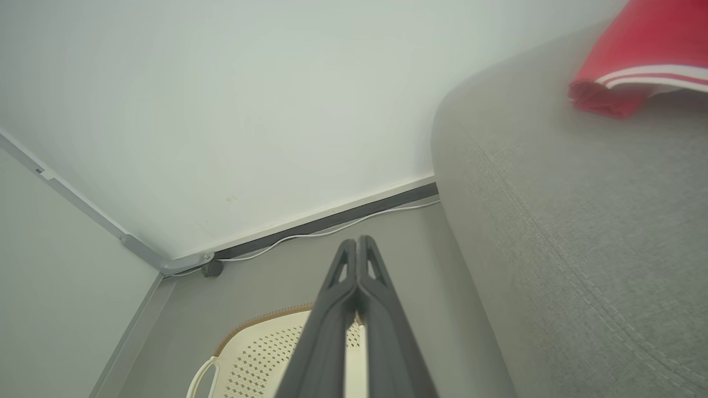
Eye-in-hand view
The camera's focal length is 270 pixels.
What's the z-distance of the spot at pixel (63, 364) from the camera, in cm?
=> approximately 63.0 cm
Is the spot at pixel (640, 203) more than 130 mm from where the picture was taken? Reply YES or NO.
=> YES
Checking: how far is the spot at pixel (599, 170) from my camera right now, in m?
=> approximately 0.208 m
